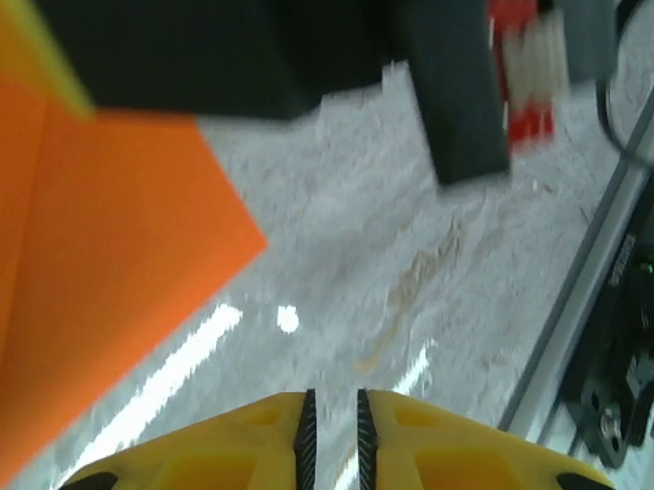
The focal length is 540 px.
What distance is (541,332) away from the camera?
0.863ft

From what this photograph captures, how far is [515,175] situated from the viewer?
0.820 feet

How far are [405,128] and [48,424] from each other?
14.6 cm

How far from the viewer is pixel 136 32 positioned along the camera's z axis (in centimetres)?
7.5

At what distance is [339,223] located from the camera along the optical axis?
0.177 metres

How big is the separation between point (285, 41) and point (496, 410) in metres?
0.204

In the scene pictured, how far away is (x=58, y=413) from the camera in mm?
121

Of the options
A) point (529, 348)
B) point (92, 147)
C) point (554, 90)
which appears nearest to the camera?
point (554, 90)

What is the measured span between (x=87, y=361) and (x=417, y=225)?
12.3 cm

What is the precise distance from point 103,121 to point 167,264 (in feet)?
0.125

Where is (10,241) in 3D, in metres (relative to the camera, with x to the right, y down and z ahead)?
(-0.067, -0.001, 0.114)

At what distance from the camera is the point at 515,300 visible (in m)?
0.247

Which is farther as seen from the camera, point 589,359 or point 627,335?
point 627,335

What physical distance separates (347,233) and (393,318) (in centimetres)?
3.7

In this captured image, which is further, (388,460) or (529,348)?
(529,348)

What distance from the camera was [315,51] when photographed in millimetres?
80

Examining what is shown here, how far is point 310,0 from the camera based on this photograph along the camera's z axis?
0.076m

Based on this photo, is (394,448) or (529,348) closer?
(394,448)

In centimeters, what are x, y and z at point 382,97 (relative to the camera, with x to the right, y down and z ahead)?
(2.0, -5.3, 19.1)

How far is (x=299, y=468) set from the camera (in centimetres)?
6.6

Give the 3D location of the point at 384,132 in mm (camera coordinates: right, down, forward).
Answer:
(21, -40, 192)

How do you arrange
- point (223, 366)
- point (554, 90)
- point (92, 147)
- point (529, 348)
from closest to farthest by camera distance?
point (554, 90) < point (92, 147) < point (223, 366) < point (529, 348)

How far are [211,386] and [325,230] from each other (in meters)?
0.058
